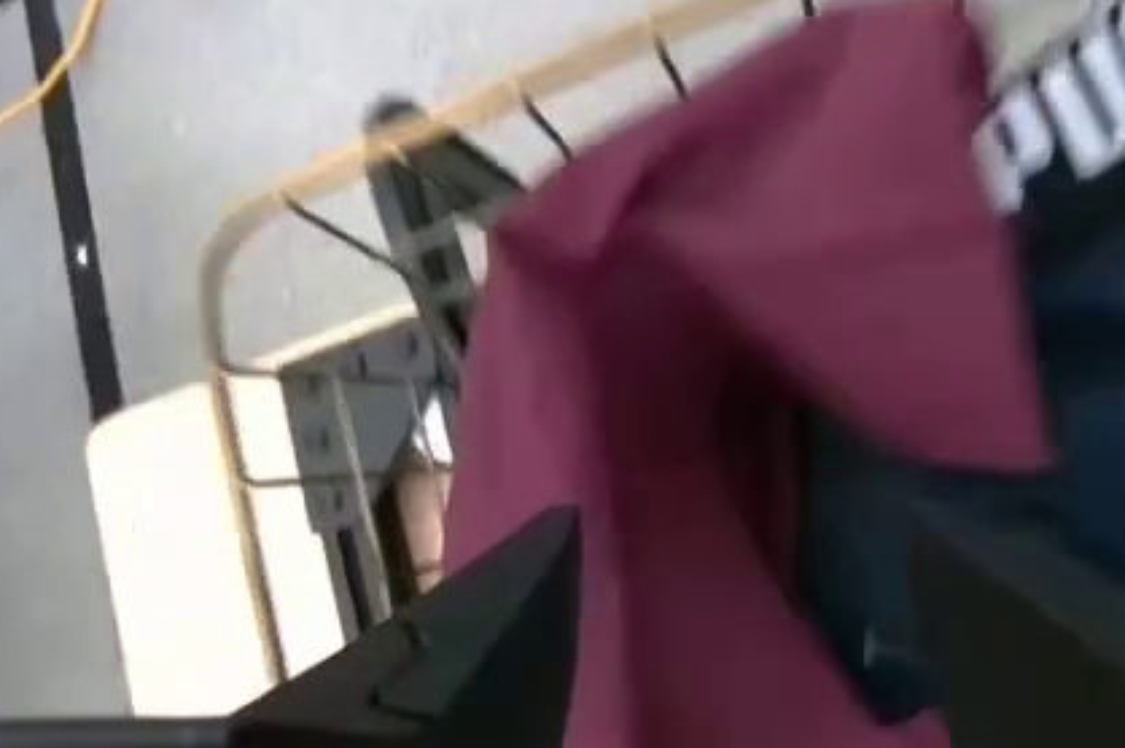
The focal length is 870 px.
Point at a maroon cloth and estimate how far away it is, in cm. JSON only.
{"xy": [752, 265], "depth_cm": 16.3}
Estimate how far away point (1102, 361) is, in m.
0.150
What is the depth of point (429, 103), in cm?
136.8
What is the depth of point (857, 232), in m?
0.154
